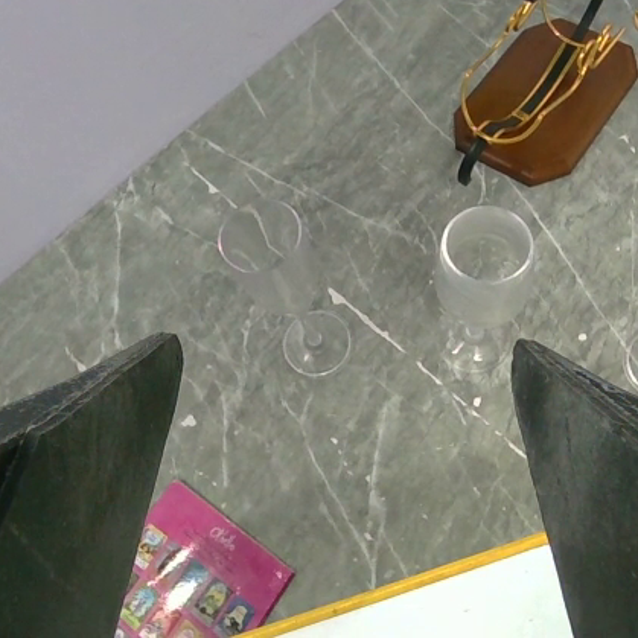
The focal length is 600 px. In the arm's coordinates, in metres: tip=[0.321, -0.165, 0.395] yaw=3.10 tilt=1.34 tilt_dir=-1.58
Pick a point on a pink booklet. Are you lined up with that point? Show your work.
Pink booklet: pixel (204, 580)
Spot straight below the gripper: (418, 507)
Gap right in the picture ≈ -0.175 m
Gap up in the picture ≈ -0.056 m
Picture right, in the arm's axes = (cos(yaw), sin(yaw)) = (cos(3.10), sin(3.10)) = (-0.999, 0.042)
Picture up, in the arm's axes = (-sin(yaw), cos(yaw)) = (-0.042, -0.999)
Move = gap right * picture right + gap up * picture up = -0.175 * (-0.999, 0.042) + (-0.056) * (-0.042, -0.999) = (0.177, 0.049) m
Goal = tip + move = (0.321, -0.165) + (0.177, 0.049) = (0.498, -0.116) m
Distance to move = sqrt(0.177^2 + 0.049^2) = 0.184 m
Lined up (within 0.02 m)? 0.184 >= 0.02, so no
